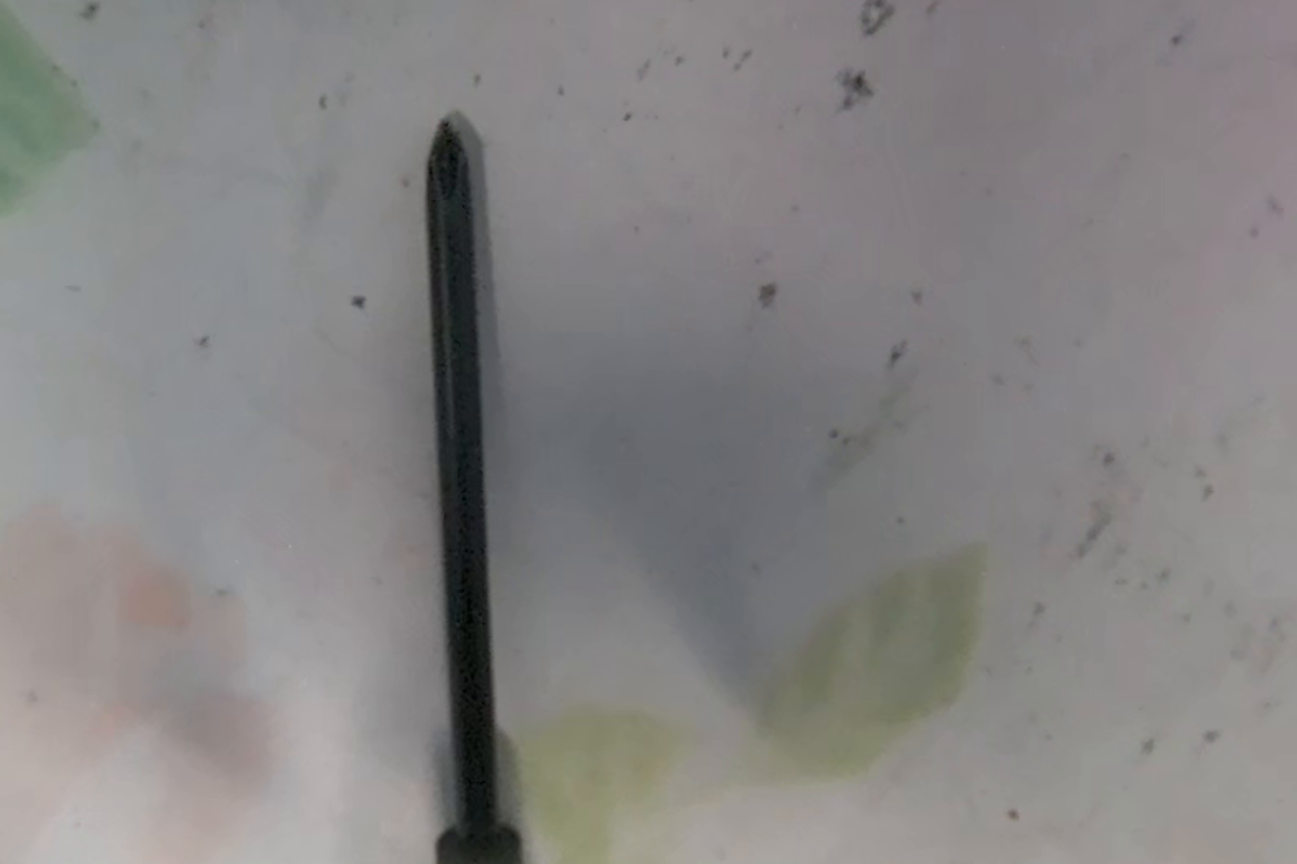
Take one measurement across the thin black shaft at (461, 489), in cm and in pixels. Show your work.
Real size: about 6.7 cm
Endpoints: (449, 119), (473, 829)
Size in pixels = sqrt((473 - 449)^2 + (829 - 119)^2) = 710 px
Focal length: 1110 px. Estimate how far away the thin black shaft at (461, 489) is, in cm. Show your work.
Distance from the camera = focal length * real size / size in pixels = 1110 * 6.7 / 710 = 10.5 cm
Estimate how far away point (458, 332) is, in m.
0.107
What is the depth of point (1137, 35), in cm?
10.5
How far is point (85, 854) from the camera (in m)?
0.116
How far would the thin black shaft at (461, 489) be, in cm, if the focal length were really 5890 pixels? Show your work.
Distance from the camera = focal length * real size / size in pixels = 5890 * 6.7 / 710 = 55.6 cm
